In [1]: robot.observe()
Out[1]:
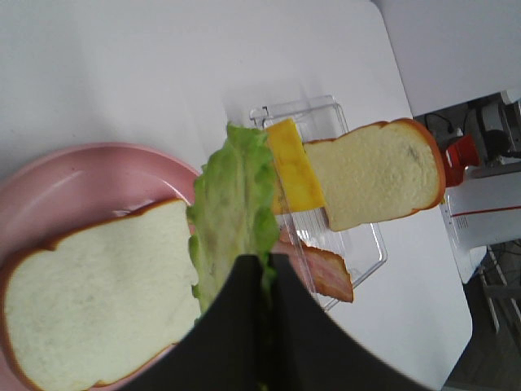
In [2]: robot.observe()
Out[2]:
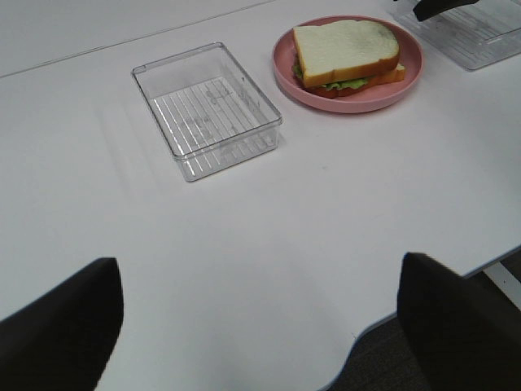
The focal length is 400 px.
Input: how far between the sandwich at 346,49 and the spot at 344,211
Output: about 23.2 centimeters
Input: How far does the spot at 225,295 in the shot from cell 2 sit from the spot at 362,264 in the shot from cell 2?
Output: about 13.5 centimeters
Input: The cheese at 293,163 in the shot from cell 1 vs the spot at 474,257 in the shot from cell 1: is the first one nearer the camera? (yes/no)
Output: yes
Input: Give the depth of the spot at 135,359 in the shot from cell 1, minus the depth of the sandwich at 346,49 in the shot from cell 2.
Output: -27.0 centimeters
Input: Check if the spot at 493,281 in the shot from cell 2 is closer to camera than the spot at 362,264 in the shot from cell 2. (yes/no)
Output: no
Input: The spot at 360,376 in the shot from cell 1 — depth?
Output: about 6.2 centimeters
